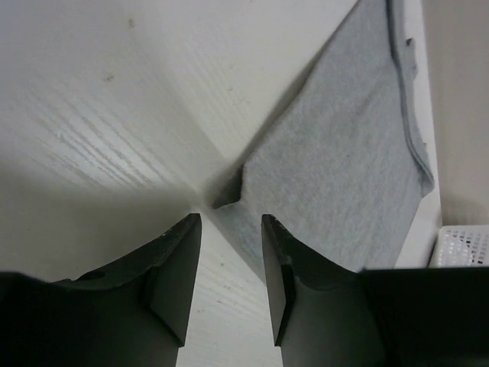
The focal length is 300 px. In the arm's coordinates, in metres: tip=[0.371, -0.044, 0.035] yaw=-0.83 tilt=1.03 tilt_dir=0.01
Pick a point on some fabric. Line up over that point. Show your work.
Fabric: at (338, 168)
Spot straight below the gripper: (203, 214)
Gap right in the image: about 0.157 m
Gap up in the image: about 0.011 m
Image right, in the arm's axes = (cos(yaw), sin(yaw)) = (cos(-0.83), sin(-0.83)) = (0.675, -0.738)
Image up, in the arm's axes = (-sin(yaw), cos(yaw)) = (0.738, 0.675)
Move = gap right * image right + gap up * image up = 0.157 * (0.675, -0.738) + 0.011 * (0.738, 0.675) = (0.114, -0.108) m
Goal = tip + move = (0.371, -0.044) + (0.114, -0.108) = (0.485, -0.152) m
Length of the move = sqrt(0.114^2 + (-0.108)^2) = 0.157 m
Lined up already (within 0.02 m)? 0.157 >= 0.02, so no
